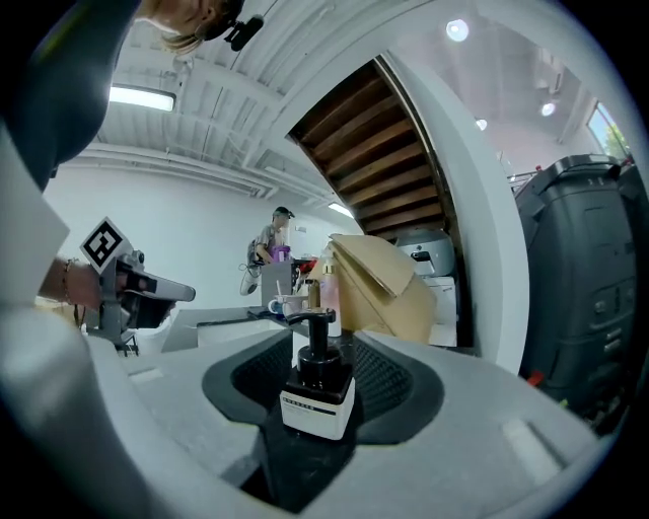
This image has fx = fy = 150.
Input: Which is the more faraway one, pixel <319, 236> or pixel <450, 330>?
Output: Pixel <319, 236> is farther.
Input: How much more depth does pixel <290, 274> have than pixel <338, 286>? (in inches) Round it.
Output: 20 in, approximately.
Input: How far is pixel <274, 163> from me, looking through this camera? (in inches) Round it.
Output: I'd estimate 84 in.
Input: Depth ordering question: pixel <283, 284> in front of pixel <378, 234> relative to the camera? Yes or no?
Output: Yes
